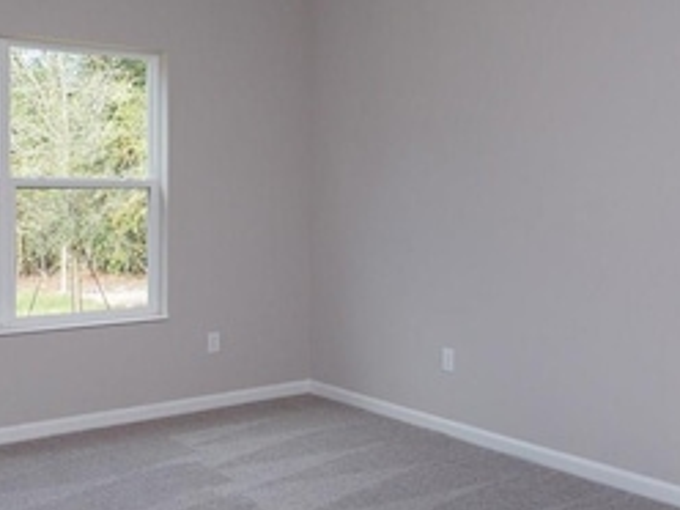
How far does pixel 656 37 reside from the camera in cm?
350

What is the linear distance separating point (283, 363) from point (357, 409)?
0.57m

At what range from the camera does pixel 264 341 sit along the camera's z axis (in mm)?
5211

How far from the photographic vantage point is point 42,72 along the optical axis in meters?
4.44

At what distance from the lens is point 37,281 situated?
4440 mm

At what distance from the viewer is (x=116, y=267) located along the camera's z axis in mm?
4727

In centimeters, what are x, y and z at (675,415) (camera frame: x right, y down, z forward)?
(128, 61, 352)

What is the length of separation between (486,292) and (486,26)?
4.06ft

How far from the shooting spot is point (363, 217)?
4.98 metres

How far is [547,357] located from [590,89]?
1.17 meters

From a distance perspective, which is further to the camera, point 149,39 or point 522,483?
point 149,39

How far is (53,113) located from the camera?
14.7 ft

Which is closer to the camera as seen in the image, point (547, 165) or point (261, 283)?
point (547, 165)

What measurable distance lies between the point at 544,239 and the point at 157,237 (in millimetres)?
2059

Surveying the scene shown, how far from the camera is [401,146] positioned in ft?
15.4

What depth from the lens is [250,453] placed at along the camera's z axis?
4.14 meters

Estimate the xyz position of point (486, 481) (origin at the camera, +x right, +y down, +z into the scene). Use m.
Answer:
(0.61, 0.94, 3.79)

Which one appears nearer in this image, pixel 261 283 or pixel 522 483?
pixel 522 483

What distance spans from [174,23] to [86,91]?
1.98 feet

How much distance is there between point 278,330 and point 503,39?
2128mm

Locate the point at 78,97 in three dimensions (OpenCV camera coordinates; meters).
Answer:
(-1.35, -0.81, 4.57)
